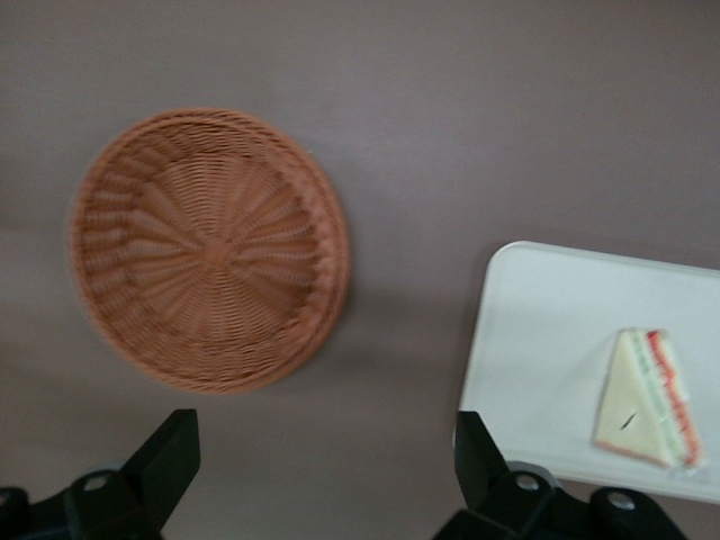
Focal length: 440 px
What's the depth of the spot at pixel x=389, y=212 in this frame?
Answer: 0.481 m.
Where along the depth axis is the spot at pixel x=55, y=380, counting from the camera?
Answer: 0.529 m.
Find the depth of the spot at pixel x=565, y=55.
Answer: 0.449 m.
